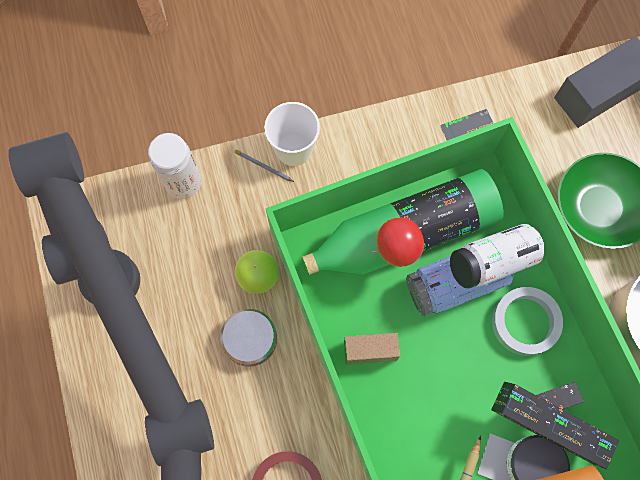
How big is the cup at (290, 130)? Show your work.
Real size ≈ 9.3 cm
Edge pixels: (281, 159), (299, 103)
Size in the image = √((299 − 281)² + (159 − 103)²) = 59 px
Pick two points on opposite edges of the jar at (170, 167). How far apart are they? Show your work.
Real size ≈ 5.8 cm
Edge pixels: (157, 174), (192, 157)
Size in the image = √((192 − 157)² + (174 − 157)²) = 39 px
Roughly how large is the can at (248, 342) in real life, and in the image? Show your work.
Real size ≈ 8.6 cm
Edge pixels: (248, 309), (248, 366)
Size in the image = 366 − 309 = 57 px
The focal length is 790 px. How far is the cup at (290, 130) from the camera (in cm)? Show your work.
Distance from the camera = focal length × real size ÷ size in the image = 790 × 9.3 ÷ 59 = 124.5 cm
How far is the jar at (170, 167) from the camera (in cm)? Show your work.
Distance from the camera = focal length × real size ÷ size in the image = 790 × 5.8 ÷ 39 = 117.5 cm
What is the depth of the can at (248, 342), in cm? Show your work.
Distance from the camera = focal length × real size ÷ size in the image = 790 × 8.6 ÷ 57 = 119.2 cm
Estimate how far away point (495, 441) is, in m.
1.176
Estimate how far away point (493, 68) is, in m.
2.318
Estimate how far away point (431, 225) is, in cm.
118.6
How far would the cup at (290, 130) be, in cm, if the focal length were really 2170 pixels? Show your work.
Distance from the camera = focal length × real size ÷ size in the image = 2170 × 9.3 ÷ 59 = 342.1 cm
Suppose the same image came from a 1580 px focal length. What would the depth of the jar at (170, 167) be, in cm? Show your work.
Distance from the camera = focal length × real size ÷ size in the image = 1580 × 5.8 ÷ 39 = 235.0 cm
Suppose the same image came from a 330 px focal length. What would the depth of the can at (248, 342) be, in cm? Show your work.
Distance from the camera = focal length × real size ÷ size in the image = 330 × 8.6 ÷ 57 = 49.8 cm
